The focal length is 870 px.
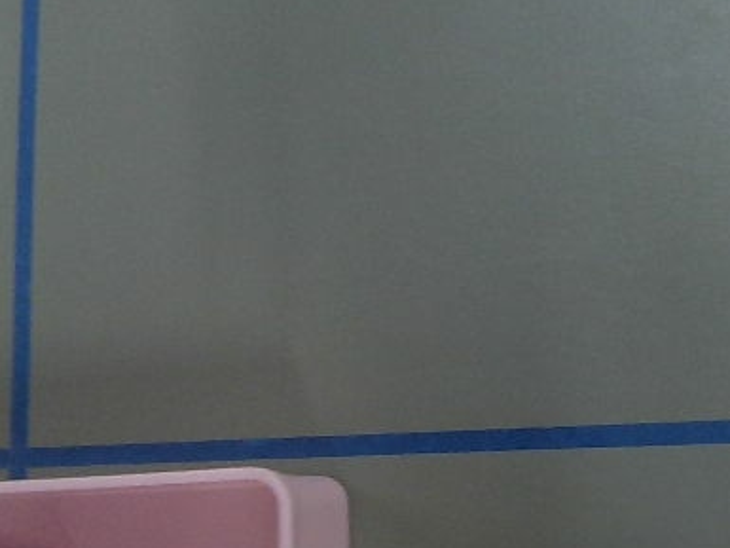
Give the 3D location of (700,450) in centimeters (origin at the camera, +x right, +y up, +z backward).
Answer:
(14.2, -7.5, -35.8)

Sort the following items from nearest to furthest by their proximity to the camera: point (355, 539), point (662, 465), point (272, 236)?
point (662, 465)
point (355, 539)
point (272, 236)

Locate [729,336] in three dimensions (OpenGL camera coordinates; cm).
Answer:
(15.6, -2.7, -36.3)

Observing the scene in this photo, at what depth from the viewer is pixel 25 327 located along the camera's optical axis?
0.437 m

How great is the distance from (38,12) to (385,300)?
0.235 metres

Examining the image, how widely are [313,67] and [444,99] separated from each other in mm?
66

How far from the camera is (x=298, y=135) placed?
423 mm

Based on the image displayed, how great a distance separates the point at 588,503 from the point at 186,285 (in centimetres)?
21.0

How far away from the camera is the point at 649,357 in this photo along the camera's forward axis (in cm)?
36.9

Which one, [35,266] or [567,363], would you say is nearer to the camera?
[567,363]

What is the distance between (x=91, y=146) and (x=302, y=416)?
0.171 m

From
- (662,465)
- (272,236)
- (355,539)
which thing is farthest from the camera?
(272,236)

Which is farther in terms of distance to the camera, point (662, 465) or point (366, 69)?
point (366, 69)

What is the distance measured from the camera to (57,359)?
43.0 centimetres

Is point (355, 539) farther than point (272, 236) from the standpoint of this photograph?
No

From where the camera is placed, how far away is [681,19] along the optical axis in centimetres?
39.1

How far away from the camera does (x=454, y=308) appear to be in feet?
1.287

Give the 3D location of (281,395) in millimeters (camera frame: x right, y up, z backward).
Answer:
(-38, -56, -403)

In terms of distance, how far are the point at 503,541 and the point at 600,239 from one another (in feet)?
0.456

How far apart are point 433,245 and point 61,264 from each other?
18.2 centimetres

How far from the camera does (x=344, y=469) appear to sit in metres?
0.391

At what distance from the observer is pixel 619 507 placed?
0.362 metres

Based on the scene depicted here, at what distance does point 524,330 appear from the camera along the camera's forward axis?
1.258ft
